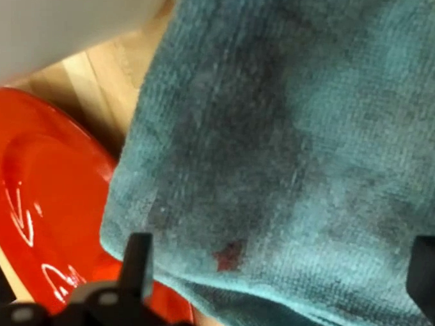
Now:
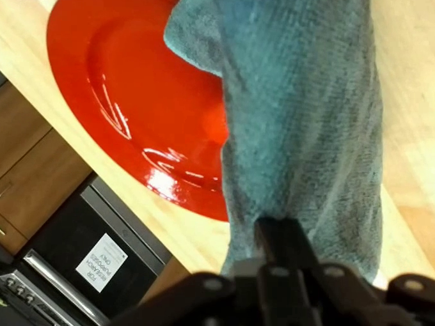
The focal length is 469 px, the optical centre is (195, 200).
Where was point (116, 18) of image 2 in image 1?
[40, 133]
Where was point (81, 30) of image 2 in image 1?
[3, 130]
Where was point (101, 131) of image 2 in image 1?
[4, 231]
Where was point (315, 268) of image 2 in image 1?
on the gripper
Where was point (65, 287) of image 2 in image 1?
out of view
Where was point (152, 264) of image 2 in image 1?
out of view
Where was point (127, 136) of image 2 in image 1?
[30, 242]
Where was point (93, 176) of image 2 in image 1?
hidden
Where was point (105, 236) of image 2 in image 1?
hidden
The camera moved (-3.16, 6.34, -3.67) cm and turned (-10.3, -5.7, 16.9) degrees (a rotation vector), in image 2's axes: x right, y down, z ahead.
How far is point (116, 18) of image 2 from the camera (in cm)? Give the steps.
Match in image 1: (40, 133)
Lens distortion: small
Without the rotation = (40, 133) rotated by (10.3, 5.7, -16.9) degrees = (60, 91)
Shift in y = 91 - 18 = 73 px
Pixels from centre = 91 - 200 = -109 px
Depth = (focal length * move down - pixels from centre * move ahead) / shift = (469 * 6.34 - (-109) * (-3.67)) / 73 = (2973.46 - 400.03) / 73 = 2573.43 / 73 = 35.3 cm
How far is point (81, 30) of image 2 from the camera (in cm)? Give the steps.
Match in image 1: (3, 130)
Lens distortion: small
Without the rotation = (3, 130) rotated by (10.3, 5.7, -16.9) degrees = (26, 99)
Shift in y = 99 - 30 = 69 px
Pixels from centre = 99 - 200 = -101 px
Depth = (focal length * move down - pixels from centre * move ahead) / shift = (469 * 6.34 - (-101) * (-3.67)) / 69 = (2973.46 - 370.67) / 69 = 2602.79 / 69 = 37.7 cm
